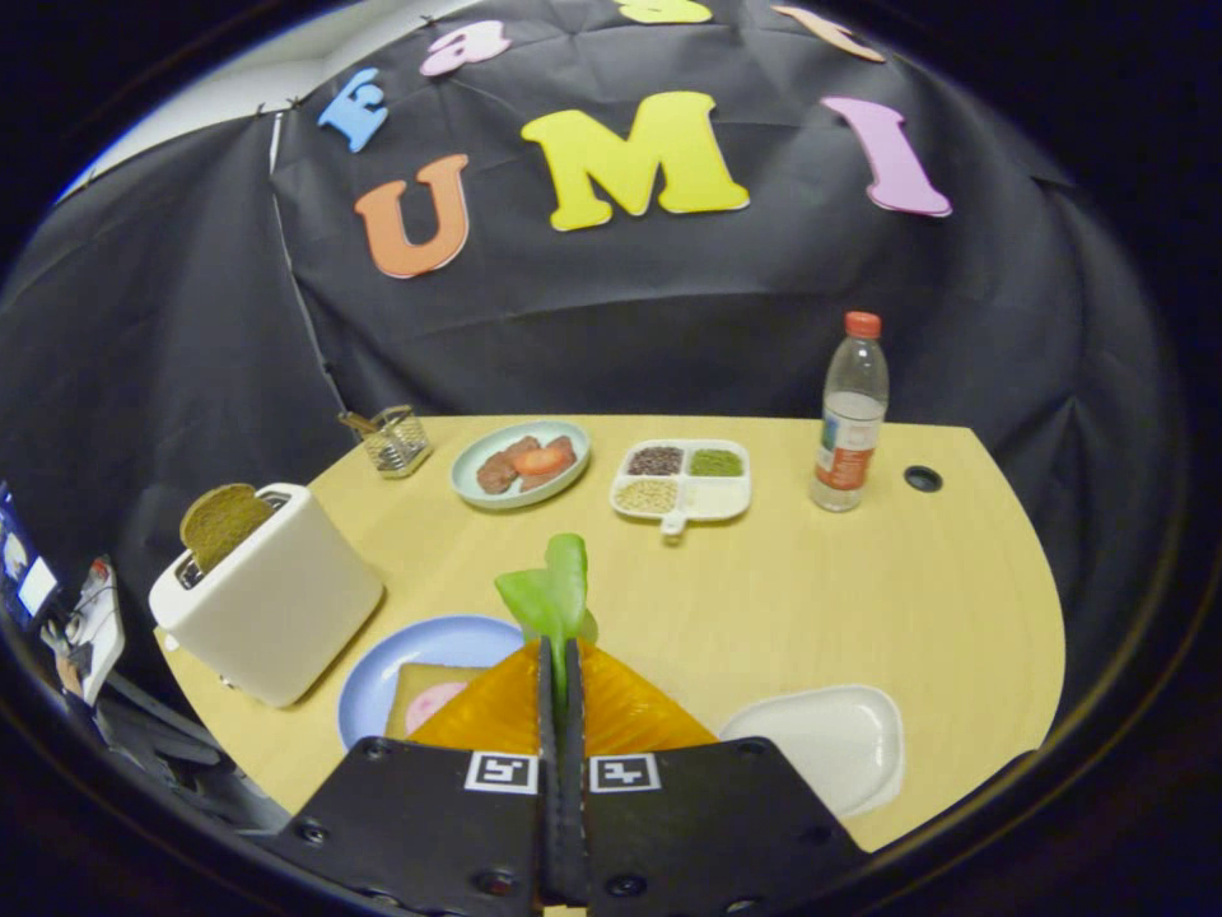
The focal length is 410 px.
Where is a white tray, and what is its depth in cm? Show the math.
Location: (699, 488)
Opposite edges: (611, 488), (751, 488)
Apparent span = 751 - 611 = 140 px
Actual span ~ 16.5 cm
Depth = focal length * actual span / apparent span = 410 * 16.5 / 140 = 48.3 cm
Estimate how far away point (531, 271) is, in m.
0.687
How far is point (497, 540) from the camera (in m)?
0.463
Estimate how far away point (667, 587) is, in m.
0.357
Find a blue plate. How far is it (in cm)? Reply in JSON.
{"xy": [461, 638], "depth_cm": 32.2}
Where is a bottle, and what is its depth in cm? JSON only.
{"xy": [857, 373], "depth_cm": 29.6}
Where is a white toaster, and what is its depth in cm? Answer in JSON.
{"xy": [264, 615], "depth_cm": 24.8}
